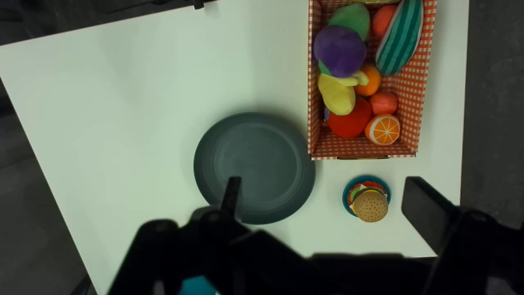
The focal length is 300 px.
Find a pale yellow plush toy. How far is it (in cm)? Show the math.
Pixel: (335, 87)
Edges: (343, 78), (345, 114)
Size in the image = √((345 − 343)² + (114 − 78)²) = 36 px
True size ≈ 5.6 cm
Distance = focal length × true size / size in the image = 300 × 5.6 / 36 = 46.7 cm
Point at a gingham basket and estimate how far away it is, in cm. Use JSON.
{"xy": [328, 146], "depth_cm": 54.8}
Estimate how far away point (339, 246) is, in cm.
69.2
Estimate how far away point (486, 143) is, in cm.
133.3
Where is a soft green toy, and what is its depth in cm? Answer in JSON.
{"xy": [350, 17], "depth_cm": 46.8}
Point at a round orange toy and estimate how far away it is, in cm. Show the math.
Pixel: (366, 90)
Edges: (363, 95), (374, 66)
Size in the image = √((374 − 363)² + (95 − 66)²) = 31 px
True size ≈ 5.4 cm
Distance = focal length × true size / size in the image = 300 × 5.4 / 31 = 52.3 cm
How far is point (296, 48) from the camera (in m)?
0.563
